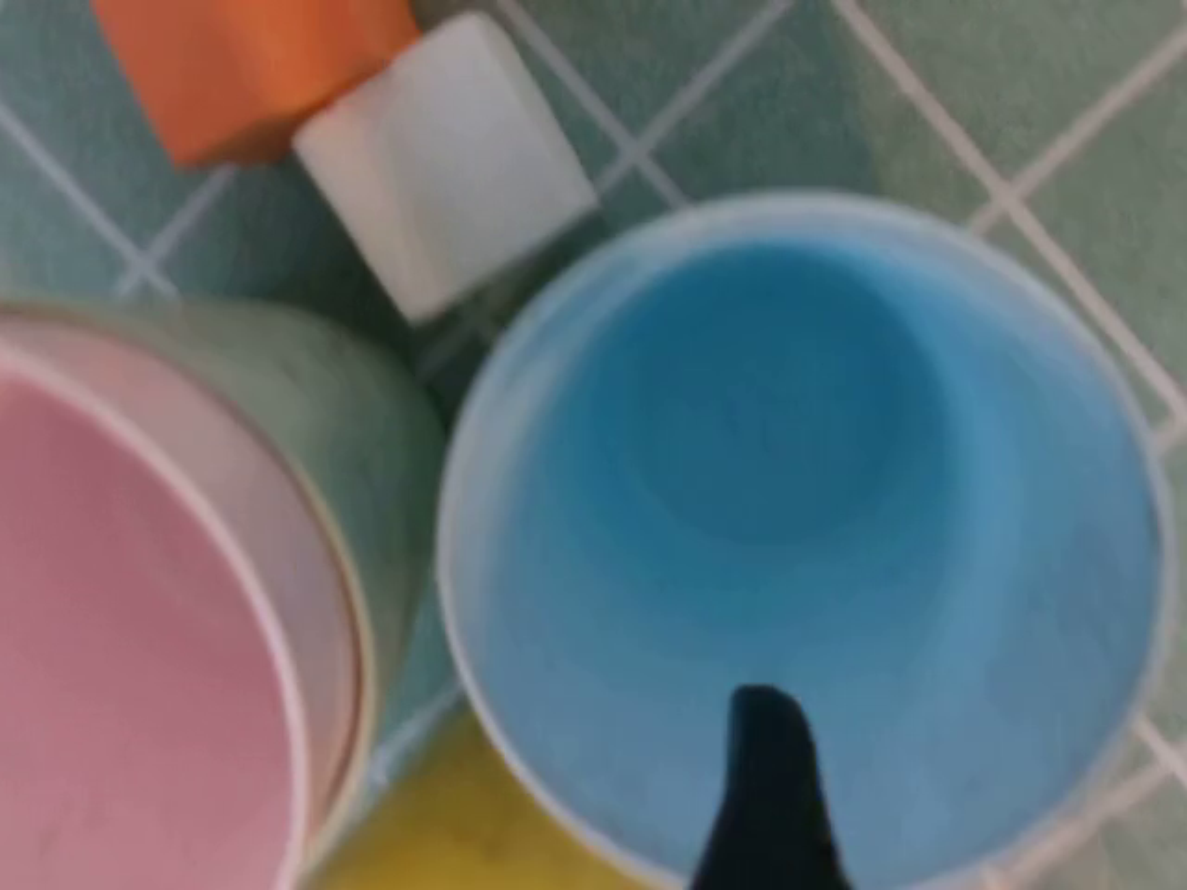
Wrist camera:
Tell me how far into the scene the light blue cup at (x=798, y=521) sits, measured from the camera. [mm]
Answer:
Close to 197 mm.
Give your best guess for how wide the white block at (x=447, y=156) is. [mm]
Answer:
I'd say 36 mm.
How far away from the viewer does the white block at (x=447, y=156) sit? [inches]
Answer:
6.6 in.
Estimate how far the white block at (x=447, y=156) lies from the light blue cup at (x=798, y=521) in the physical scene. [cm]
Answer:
Somewhere around 8.6 cm.
